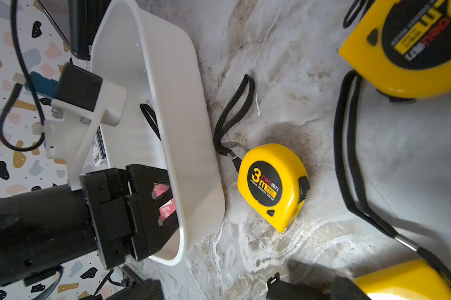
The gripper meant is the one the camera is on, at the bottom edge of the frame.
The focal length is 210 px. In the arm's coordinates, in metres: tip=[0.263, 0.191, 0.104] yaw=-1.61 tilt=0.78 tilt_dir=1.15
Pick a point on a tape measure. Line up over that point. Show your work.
Tape measure: pixel (274, 185)
Where the gripper would land: (328, 222)
Error right in the image ≈ -0.031 m
Error up in the image ≈ 0.027 m
Image right, in the arm's axes = (cos(yaw), sin(yaw)) = (cos(-1.61), sin(-1.61)) = (-0.039, -0.999)
Image up, in the arm's axes = (-sin(yaw), cos(yaw)) = (0.999, -0.039)
Move = error right × image right + error up × image up = -0.031 × (-0.039, -0.999) + 0.027 × (0.999, -0.039) = (0.028, 0.030) m
Target = tip + move = (0.263, 0.191) + (0.028, 0.030) = (0.291, 0.221) m
Distance to move = √(0.028² + 0.030²) = 0.041 m
Already lined up (within 0.02 m)? 0.041 ≥ 0.02, so no
